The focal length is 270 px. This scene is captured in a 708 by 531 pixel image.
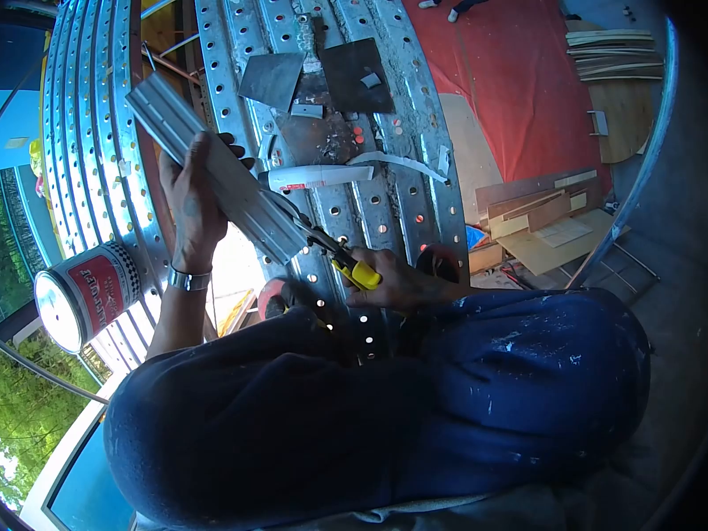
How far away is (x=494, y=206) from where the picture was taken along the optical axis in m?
3.05

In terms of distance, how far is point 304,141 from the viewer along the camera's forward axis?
40.0cm

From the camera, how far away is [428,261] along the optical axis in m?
0.46

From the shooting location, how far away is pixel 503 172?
115.85 inches

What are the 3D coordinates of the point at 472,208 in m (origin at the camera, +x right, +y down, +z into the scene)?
(1.449, -0.688, 3.042)

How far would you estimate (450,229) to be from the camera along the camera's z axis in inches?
18.75

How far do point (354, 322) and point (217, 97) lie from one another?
48.6 centimetres

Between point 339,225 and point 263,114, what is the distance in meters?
0.23

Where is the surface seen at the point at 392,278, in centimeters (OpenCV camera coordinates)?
(4.6, 1.5, 32.0)

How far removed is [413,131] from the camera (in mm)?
413

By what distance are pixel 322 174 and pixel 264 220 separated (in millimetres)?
152

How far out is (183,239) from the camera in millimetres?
223

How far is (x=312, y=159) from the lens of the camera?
41.1 centimetres

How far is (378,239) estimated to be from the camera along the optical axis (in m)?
0.47

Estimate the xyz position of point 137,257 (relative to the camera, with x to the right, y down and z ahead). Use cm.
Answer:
(-44.5, -1.5, 43.0)

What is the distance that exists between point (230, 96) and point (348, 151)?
0.764ft
